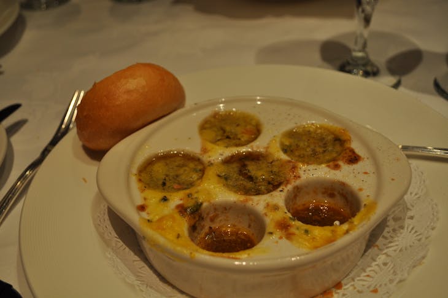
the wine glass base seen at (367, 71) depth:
23.5 in
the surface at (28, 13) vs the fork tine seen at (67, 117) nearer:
the fork tine seen at (67, 117)
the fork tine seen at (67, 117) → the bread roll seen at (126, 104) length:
3.2 in
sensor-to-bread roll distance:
18.6 in
